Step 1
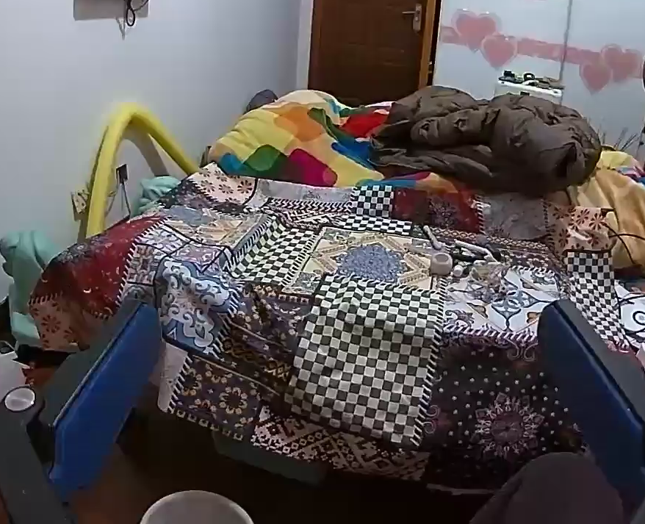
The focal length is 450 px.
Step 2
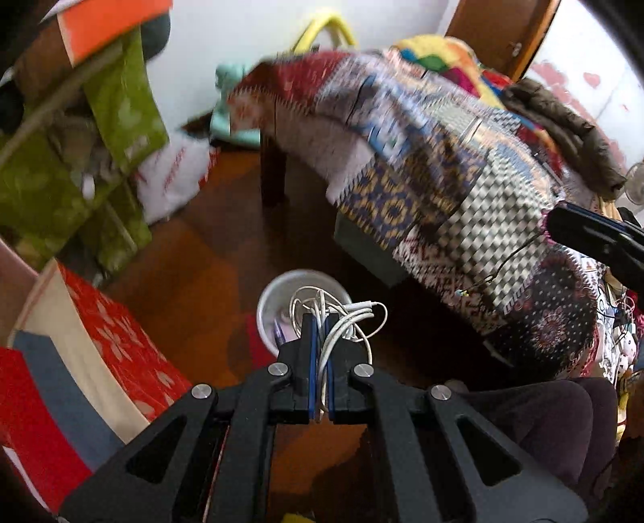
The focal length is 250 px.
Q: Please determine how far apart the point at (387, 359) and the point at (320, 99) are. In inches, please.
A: 25.2 inches
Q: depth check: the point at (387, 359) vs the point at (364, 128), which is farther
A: The point at (387, 359)
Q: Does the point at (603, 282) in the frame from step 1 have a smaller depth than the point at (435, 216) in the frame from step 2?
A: No
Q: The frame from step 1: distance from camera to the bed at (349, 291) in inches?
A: 27.9 inches
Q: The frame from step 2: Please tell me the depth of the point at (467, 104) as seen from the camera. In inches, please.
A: 19.3 inches
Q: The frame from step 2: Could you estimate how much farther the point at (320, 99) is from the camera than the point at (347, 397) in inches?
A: 11.3 inches
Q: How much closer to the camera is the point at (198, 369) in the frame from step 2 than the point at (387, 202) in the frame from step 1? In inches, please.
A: 19.5 inches
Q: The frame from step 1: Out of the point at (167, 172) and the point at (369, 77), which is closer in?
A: The point at (167, 172)
